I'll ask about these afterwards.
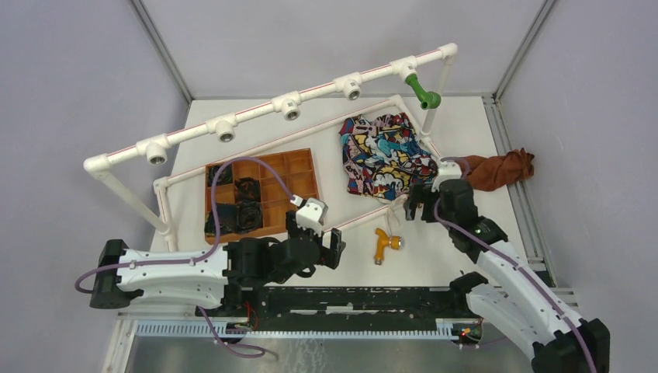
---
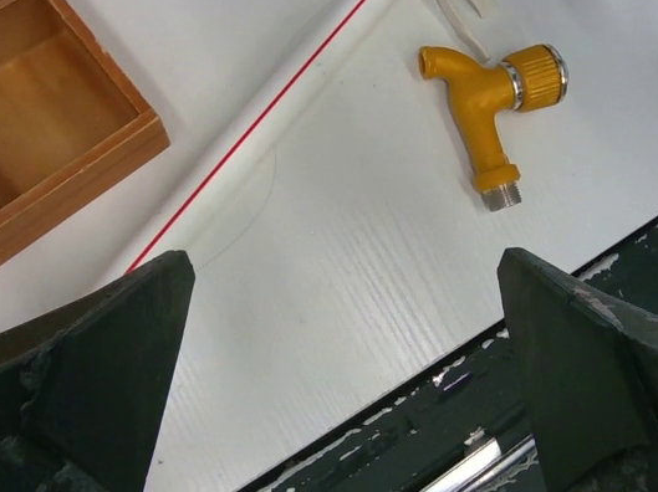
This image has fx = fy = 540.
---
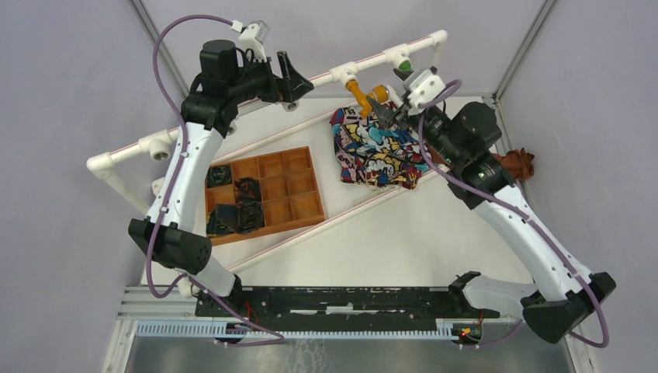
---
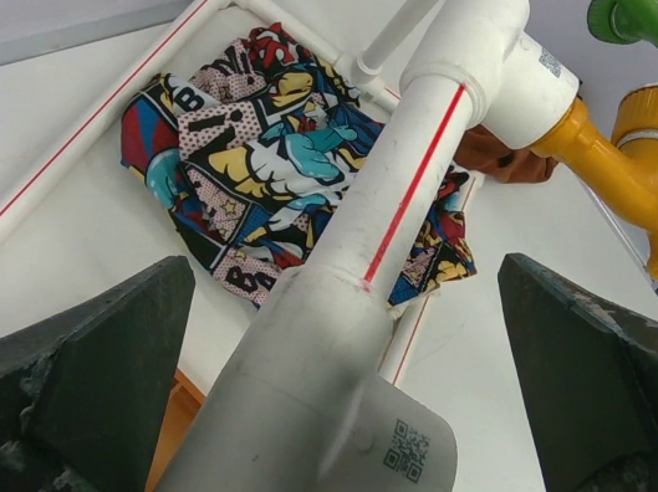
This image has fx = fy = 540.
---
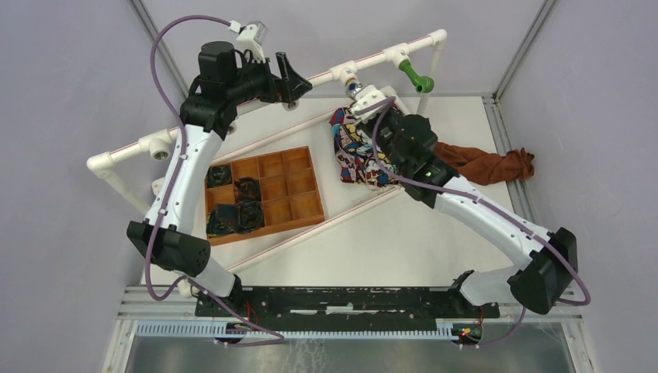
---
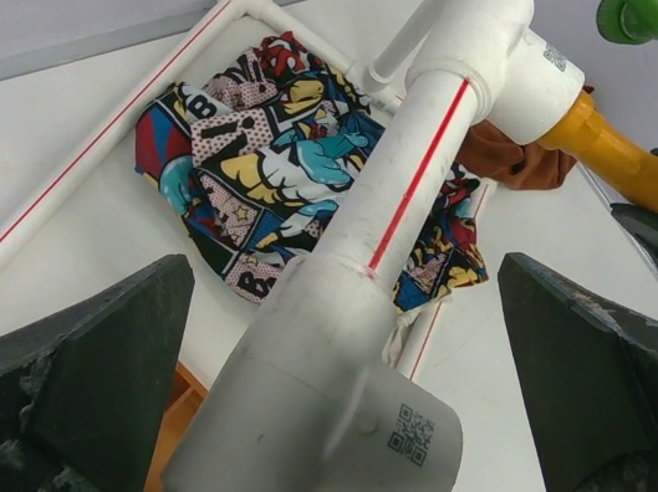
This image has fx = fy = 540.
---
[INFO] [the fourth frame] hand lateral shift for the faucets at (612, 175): Right by 11.1 centimetres
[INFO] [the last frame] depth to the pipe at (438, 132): 17.3 centimetres
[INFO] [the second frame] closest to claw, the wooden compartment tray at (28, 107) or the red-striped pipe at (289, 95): The red-striped pipe
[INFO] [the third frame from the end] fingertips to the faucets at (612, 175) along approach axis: 6.6 centimetres
